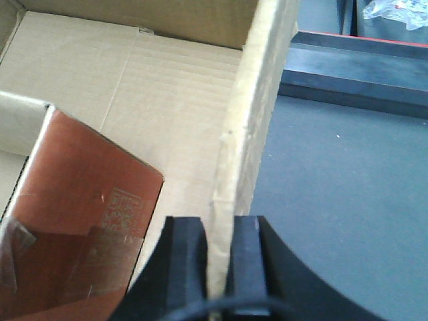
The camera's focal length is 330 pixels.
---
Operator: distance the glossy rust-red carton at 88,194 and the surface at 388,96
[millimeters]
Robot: 675
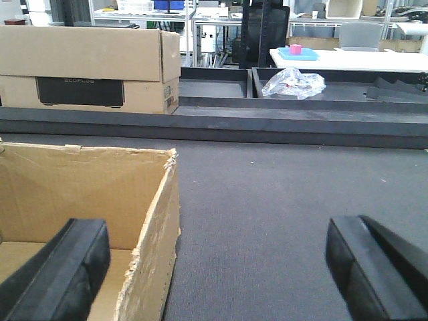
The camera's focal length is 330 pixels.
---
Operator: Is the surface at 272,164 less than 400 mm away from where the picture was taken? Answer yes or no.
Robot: no
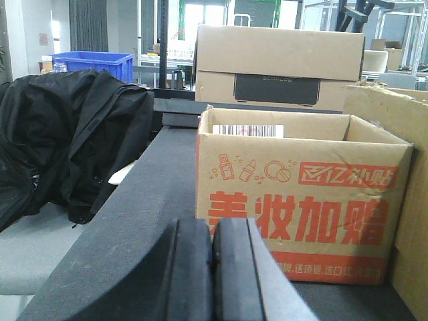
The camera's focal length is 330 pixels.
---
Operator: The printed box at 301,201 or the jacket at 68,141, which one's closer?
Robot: printed box
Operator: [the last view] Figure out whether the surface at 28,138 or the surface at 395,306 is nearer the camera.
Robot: surface at 395,306
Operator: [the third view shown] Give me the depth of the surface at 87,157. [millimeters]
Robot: 1047
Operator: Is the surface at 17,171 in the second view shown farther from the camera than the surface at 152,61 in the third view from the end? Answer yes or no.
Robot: yes
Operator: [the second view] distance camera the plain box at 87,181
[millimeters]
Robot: 483
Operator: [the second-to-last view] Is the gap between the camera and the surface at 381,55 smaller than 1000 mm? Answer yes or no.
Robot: no
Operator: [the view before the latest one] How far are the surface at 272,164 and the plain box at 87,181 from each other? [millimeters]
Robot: 461
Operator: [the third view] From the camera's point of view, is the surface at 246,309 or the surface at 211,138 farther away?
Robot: surface at 211,138
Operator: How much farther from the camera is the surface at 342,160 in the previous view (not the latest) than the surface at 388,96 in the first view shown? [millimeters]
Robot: 148
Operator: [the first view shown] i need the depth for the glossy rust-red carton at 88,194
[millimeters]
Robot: 179
